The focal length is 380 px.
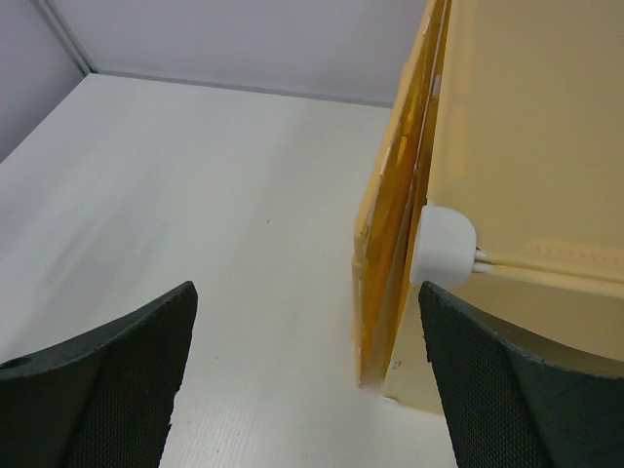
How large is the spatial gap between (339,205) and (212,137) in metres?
0.305

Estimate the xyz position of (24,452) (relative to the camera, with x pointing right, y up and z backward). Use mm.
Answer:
(-47, -36, -63)

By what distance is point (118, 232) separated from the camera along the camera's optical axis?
0.639m

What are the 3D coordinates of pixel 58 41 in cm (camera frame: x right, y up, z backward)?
(-58.4, 45.1, -87.6)

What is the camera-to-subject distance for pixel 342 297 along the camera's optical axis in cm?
53.3

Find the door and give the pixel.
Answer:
(385,244)

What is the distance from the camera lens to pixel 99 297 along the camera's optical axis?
574 millimetres

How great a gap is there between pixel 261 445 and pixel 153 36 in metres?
0.813

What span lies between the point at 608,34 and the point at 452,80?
0.101 m

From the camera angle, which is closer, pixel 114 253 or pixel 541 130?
pixel 541 130

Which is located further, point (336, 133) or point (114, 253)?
point (336, 133)

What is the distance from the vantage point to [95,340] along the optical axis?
88mm

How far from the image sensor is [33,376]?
6.2cm

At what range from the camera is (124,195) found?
0.685m

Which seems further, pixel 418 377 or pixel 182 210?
pixel 182 210

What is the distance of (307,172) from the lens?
2.190 ft

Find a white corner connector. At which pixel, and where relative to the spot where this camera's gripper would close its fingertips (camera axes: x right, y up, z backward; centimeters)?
[447,244], offset (5.8, 1.7, -0.7)

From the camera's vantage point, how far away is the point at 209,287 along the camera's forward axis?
564mm

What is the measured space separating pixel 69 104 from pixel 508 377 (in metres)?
1.032
